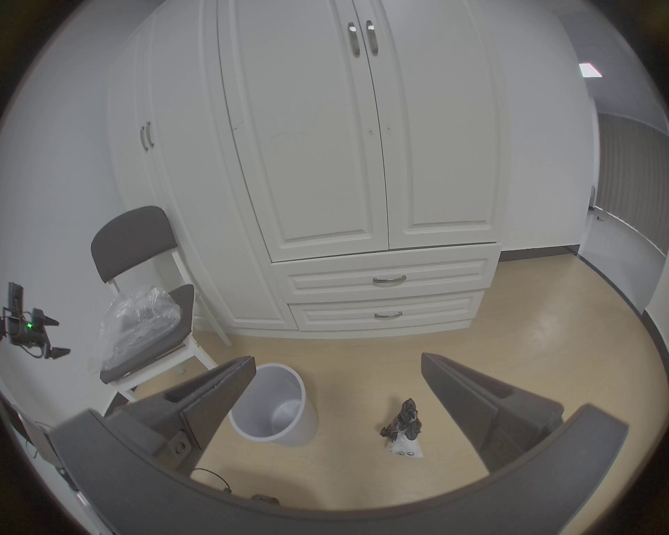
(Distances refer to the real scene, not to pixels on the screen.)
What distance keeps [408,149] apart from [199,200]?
67.5 cm

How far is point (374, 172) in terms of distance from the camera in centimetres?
43.6

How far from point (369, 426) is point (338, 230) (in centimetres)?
64.9

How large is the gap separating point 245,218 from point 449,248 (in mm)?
656

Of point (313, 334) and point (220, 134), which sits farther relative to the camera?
point (313, 334)

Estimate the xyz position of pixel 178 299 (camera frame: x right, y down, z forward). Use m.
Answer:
(-0.572, 0.113, 0.532)

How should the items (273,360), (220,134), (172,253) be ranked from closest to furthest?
(220,134) → (172,253) → (273,360)

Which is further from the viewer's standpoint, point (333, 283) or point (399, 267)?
point (333, 283)

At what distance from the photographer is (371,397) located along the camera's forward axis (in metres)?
0.565

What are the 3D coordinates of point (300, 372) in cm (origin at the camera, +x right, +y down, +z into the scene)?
(-14.6, 44.5, 70.4)

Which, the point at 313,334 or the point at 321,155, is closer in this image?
the point at 321,155

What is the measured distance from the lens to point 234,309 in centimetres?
79.2

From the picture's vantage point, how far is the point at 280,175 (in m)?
0.460

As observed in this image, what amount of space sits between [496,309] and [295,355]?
1.053 metres

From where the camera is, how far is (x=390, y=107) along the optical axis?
340mm

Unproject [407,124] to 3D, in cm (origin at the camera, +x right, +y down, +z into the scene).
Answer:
(18.2, -35.8, 35.7)

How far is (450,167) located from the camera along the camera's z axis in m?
0.395

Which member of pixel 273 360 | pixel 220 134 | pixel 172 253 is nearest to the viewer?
pixel 220 134

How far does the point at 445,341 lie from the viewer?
0.692m

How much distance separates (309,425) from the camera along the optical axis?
0.429 m

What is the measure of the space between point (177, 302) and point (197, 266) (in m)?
0.215

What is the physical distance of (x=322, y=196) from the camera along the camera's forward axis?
1.591ft

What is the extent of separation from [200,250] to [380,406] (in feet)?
2.959
